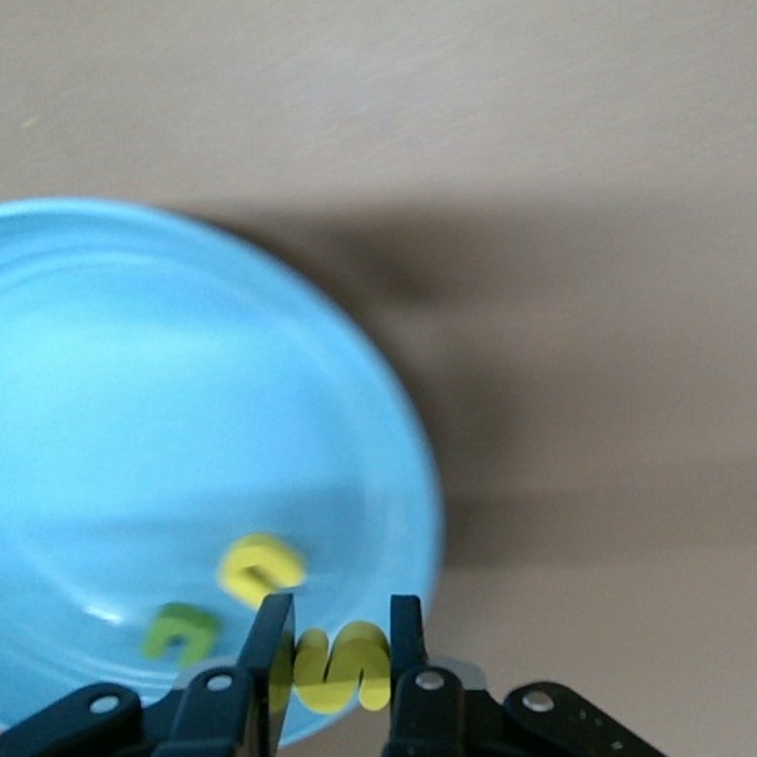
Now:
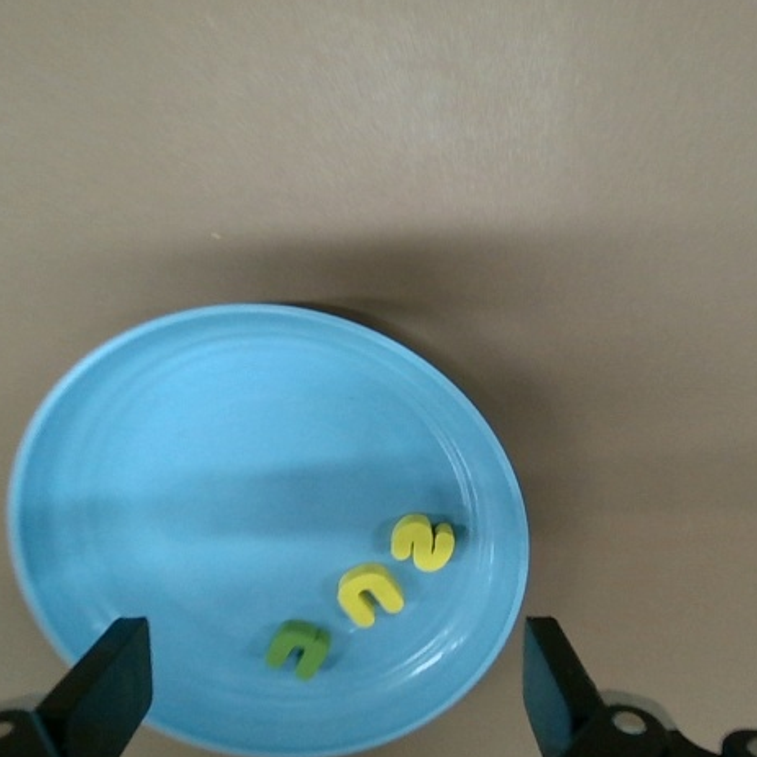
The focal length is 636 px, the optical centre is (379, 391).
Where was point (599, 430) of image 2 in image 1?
[527, 365]
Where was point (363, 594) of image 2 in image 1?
[247, 571]
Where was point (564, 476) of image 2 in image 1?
[487, 423]
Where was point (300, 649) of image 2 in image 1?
[179, 639]
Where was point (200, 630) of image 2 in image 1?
[64, 615]
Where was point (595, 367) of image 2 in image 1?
[518, 283]
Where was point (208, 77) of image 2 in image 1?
out of view
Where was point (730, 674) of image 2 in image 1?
[697, 656]
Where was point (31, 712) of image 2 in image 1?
on the gripper
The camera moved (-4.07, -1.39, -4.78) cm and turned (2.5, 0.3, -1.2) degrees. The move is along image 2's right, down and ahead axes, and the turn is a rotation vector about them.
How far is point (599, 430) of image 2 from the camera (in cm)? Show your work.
Match in image 1: (527, 365)
Lens distortion: small
With the camera's turn undone = (527, 365) rotated by (-2.5, -0.3, 1.2) degrees = (524, 396)
Shift in x = 524 - 599 = -75 px
Pixels from centre = 524 - 379 = 145 px
Depth = (focal length * move right - pixels from centre * move ahead) / shift = (636 * (-4.07) - 145 * (-4.78)) / (-75) = (-2588.52 - (-693.1)) / (-75) = -1895.42 / (-75) = 25.3 cm
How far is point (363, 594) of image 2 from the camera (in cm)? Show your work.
Match in image 1: (247, 571)
Lens distortion: small
With the camera's turn undone = (247, 571) rotated by (-2.5, -0.3, 1.2) degrees = (238, 599)
Shift in x = 238 - 363 = -125 px
Pixels from centre = 238 - 379 = -141 px
Depth = (focal length * move right - pixels from centre * move ahead) / shift = (636 * (-4.07) - (-141) * (-4.78)) / (-125) = (-2588.52 - 673.98) / (-125) = -3262.5 / (-125) = 26.1 cm
